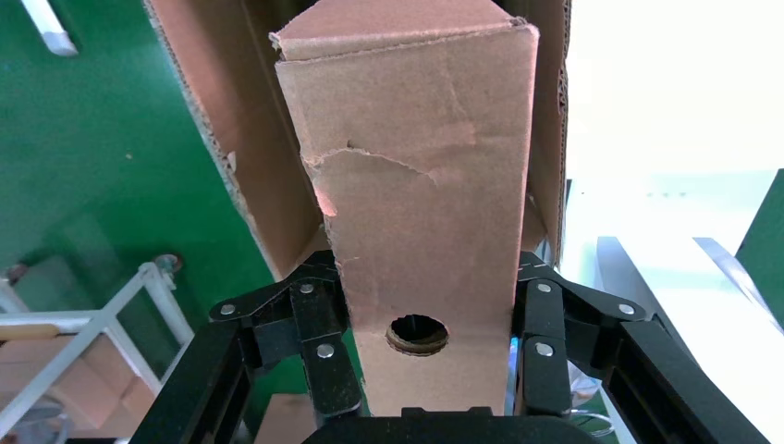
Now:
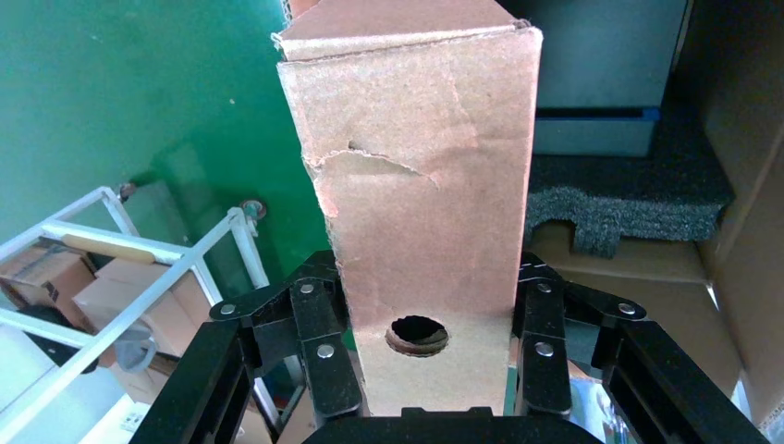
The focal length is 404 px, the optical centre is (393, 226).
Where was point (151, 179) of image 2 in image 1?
[44, 256]
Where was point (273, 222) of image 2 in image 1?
[190, 273]
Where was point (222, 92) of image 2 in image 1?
[118, 149]
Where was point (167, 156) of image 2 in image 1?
[62, 229]
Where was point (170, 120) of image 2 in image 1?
[62, 187]
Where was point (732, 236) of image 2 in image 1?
[530, 158]
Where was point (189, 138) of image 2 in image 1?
[87, 202]
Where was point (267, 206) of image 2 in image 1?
[183, 258]
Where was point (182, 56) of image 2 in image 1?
[69, 120]
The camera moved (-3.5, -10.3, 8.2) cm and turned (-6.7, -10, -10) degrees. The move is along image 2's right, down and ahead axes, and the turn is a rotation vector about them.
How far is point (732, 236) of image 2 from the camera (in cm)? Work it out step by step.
Match in image 1: (530, 158)
Lens distortion: small
Without the rotation = (530, 158) rotated by (6.7, 10, 10) degrees = (635, 135)
Parallax in y = 135 - 236 = -101 px
Pixels from centre = 135 - 226 = -91 px
Depth = (focal length × move down - pixels from centre × move ahead) / parallax = (404 × (-10.3) - (-91) × 8.2) / (-101) = (-4161.2 - (-746.2)) / (-101) = -3415 / (-101) = 33.8 cm
